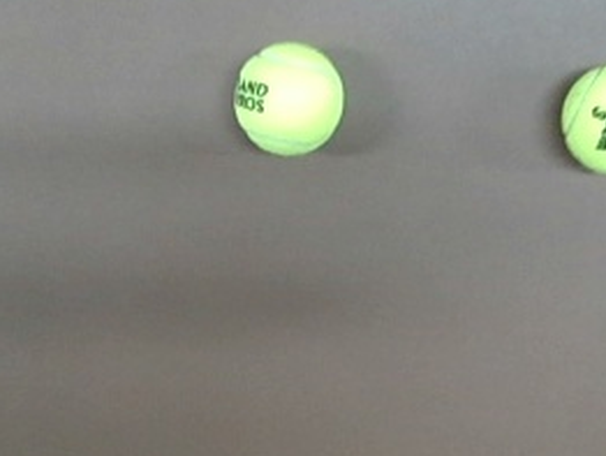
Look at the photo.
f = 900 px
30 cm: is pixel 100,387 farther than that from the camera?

Yes

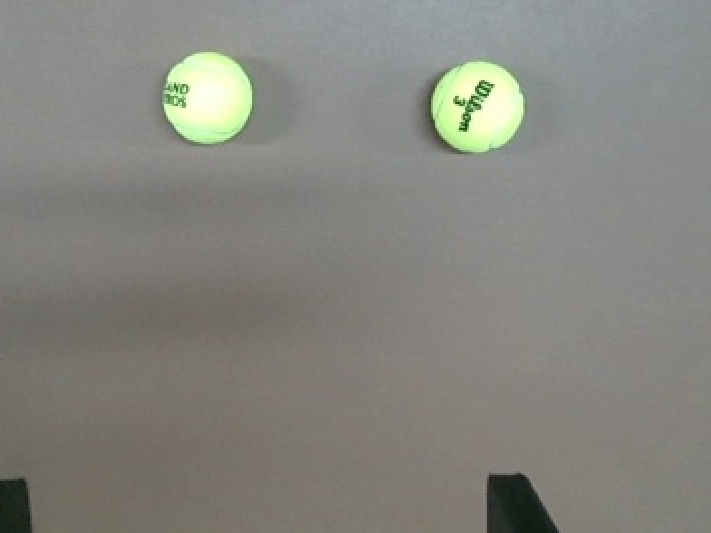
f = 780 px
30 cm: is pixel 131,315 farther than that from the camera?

Yes

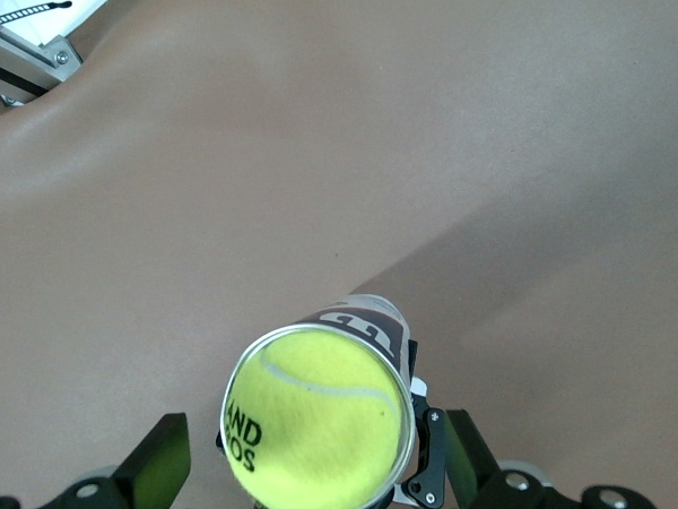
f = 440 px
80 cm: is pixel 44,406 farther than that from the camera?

No

